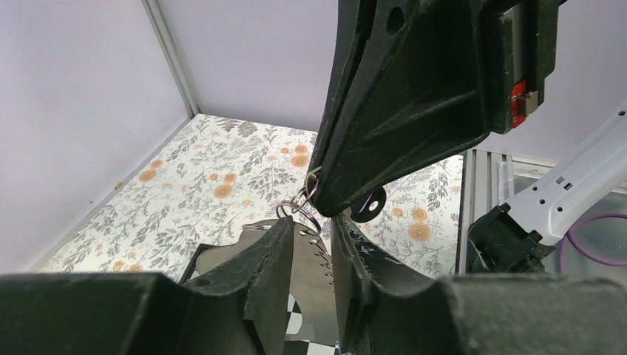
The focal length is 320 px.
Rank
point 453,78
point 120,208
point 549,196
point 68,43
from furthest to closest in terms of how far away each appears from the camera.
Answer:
point 120,208
point 68,43
point 549,196
point 453,78

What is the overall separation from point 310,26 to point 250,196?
36.6 cm

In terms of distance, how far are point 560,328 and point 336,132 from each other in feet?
0.33

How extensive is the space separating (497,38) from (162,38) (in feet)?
2.73

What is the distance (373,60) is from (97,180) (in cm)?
76.1

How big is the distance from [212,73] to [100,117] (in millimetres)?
276

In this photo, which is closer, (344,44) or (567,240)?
(344,44)

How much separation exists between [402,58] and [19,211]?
0.72 meters

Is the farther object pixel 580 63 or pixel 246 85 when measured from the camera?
pixel 246 85

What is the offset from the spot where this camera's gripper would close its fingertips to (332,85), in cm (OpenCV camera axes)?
(0.9, -5.8, -1.8)

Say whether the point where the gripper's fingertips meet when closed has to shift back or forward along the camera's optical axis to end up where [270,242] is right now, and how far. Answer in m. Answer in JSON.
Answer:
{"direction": "back", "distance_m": 0.045}

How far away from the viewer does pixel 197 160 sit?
0.76 metres

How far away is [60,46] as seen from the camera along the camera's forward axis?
0.56 meters

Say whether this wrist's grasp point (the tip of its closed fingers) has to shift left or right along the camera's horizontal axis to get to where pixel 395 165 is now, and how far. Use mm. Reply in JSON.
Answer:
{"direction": "right", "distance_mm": 37}

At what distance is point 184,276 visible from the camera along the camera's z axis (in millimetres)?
516

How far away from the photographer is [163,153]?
0.79 m

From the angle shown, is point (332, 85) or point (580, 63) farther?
point (580, 63)

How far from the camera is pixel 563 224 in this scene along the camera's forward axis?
0.36 metres

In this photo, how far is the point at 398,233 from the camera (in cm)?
56.7

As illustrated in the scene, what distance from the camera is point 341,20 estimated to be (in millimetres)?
127

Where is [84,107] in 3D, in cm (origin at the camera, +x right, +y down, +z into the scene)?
(-45.8, -14.6, 62.6)

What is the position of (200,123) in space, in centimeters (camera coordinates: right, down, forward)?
(-31.4, -15.8, 86.6)

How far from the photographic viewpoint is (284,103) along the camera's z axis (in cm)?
79.7

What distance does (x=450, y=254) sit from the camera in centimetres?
53.0

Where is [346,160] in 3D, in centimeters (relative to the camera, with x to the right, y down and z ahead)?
(1.2, -0.8, 12.6)

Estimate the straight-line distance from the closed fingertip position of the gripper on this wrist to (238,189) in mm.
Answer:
551

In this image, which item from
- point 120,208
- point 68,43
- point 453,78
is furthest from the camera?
point 120,208
